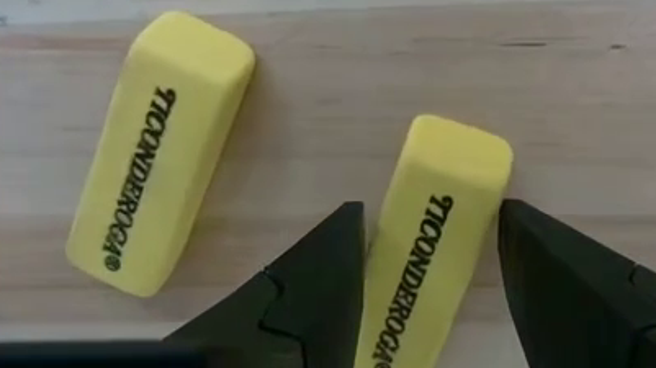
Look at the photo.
how wide would u say the yellow eraser at (185, 76) is
(in millimeters) Answer: The breadth of the yellow eraser at (185, 76) is about 22 mm.
Can you estimate how long the yellow eraser at (185, 76) is (millimeters)? Answer: The real-world length of the yellow eraser at (185, 76) comes to approximately 59 mm.
Camera-to-yellow eraser at (185, 76) range (millimeters)? Answer: The distance between the lens and the yellow eraser at (185, 76) is 102 mm.
